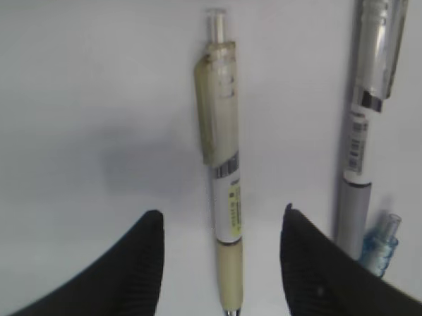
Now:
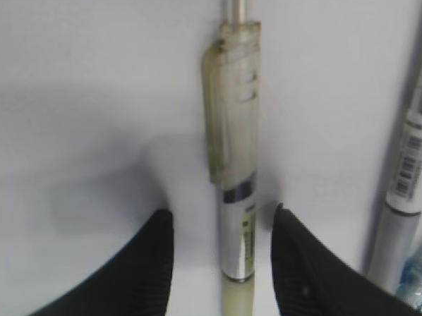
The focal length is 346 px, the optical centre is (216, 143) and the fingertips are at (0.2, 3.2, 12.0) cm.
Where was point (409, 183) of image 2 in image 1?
[357, 160]
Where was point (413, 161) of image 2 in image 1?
[358, 142]
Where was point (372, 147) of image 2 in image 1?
[328, 133]
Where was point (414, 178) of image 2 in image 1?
[360, 155]
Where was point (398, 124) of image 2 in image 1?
[345, 114]
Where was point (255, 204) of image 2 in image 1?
[238, 179]
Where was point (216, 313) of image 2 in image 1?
[212, 269]
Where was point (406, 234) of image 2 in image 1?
[362, 203]
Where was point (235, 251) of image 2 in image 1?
[224, 218]
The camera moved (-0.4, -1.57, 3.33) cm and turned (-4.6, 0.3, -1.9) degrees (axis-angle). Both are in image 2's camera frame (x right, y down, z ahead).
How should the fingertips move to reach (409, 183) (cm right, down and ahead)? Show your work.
Same point in image 1: (357, 160)
Lens distortion: small
Corrected for the turn = (357, 160) rotated by (4.6, -0.3, 1.9) degrees = (355, 137)
Shift in x = 355 - 409 = -54 px
Pixels from centre = 355 - 216 = 139 px
Depth = (focal length * move right - pixels from centre * move ahead) / shift = (346 * (-0.4) - 139 * 3.33) / (-54) = (-138.4 - 462.87) / (-54) = -601.27 / (-54) = 11.1 cm
Right of the camera = (x - centre x) * depth / focal length = (409 - 216) * 11.1 / 346 = 6.2 cm
Down from the camera = (y - centre y) * depth / focal length = (183 - 143) * 11.1 / 346 = 1.3 cm
From the fingertips = (right, down, depth) - fingertips = (6.2, 1.3, 11.1) - (0.2, 3.2, 12.0) = (6.0, -1.9, -0.9) cm
Is that point where the fingertips would close? no
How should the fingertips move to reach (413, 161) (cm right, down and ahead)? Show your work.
Same point in image 1: (358, 142)
Lens distortion: small
Corrected for the turn = (358, 142) rotated by (4.6, -0.3, 1.9) degrees = (357, 119)
Shift in x = 357 - 413 = -56 px
Pixels from centre = 357 - 216 = 141 px
Depth = (focal length * move right - pixels from centre * move ahead) / shift = (346 * (-0.4) - 141 * 3.33) / (-56) = (-138.4 - 469.53) / (-56) = -607.93 / (-56) = 10.9 cm
Right of the camera = (x - centre x) * depth / focal length = (413 - 216) * 10.9 / 346 = 6.2 cm
Down from the camera = (y - centre y) * depth / focal length = (161 - 143) * 10.9 / 346 = 0.6 cm
From the fingertips = (right, down, depth) - fingertips = (6.2, 0.6, 10.9) - (0.2, 3.2, 12.0) = (6.0, -2.6, -1.1) cm
Is that point where the fingertips would close? no
